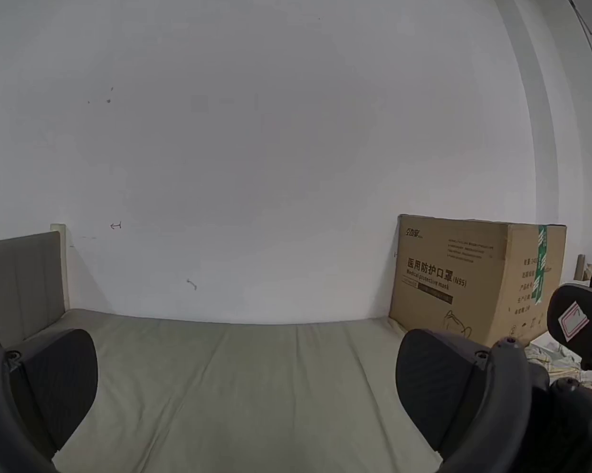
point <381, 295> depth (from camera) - 49 inches.
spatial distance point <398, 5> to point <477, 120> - 31 inches.
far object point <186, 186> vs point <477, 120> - Point <477, 120>.
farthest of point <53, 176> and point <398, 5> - Point <398, 5>.
